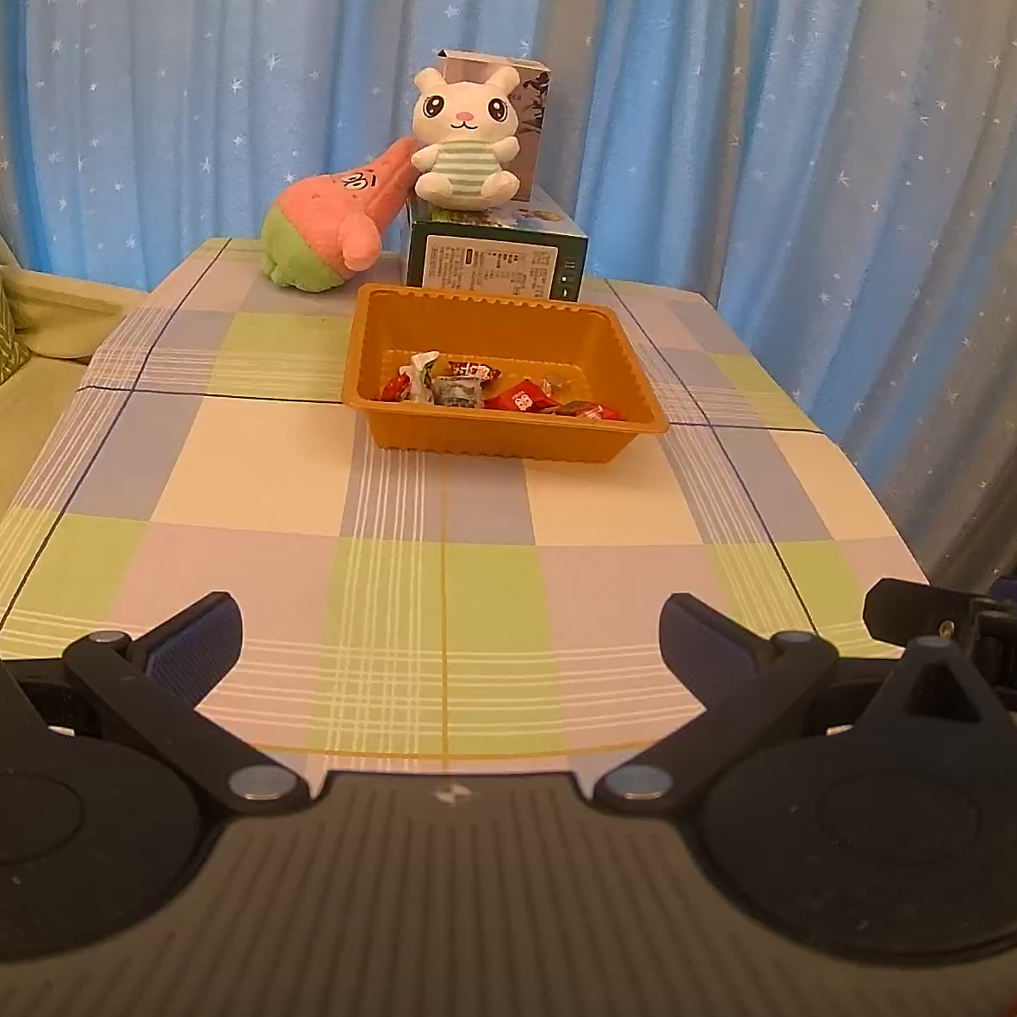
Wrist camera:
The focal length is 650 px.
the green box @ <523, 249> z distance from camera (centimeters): 71
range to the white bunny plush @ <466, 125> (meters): 0.67
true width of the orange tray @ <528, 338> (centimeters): 28
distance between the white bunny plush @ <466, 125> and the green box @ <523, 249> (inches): 6
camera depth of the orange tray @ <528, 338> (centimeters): 68
